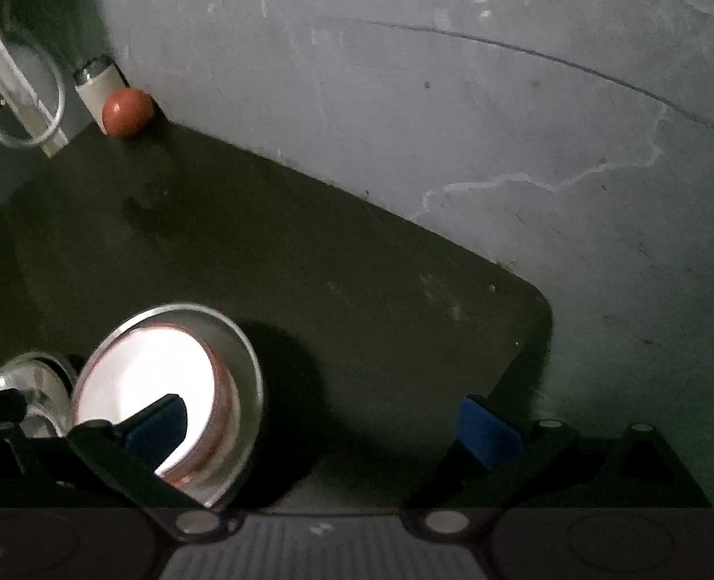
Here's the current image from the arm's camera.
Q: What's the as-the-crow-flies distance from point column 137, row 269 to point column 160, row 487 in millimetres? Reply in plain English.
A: Between point column 137, row 269 and point column 160, row 487, the distance is 315 millimetres.
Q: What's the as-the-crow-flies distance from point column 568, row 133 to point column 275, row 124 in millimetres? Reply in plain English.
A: Between point column 568, row 133 and point column 275, row 124, the distance is 245 millimetres.
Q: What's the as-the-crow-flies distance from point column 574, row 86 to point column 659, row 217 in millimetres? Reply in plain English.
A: Between point column 574, row 86 and point column 659, row 217, the distance is 71 millimetres.
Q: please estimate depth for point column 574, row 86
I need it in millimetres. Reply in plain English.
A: Point column 574, row 86 lies at roughly 145 millimetres from the camera.
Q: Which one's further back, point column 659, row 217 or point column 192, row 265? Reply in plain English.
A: Checking point column 659, row 217 against point column 192, row 265, the farther from the camera turns out to be point column 192, row 265.
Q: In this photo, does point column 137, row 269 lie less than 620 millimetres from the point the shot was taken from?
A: Yes.
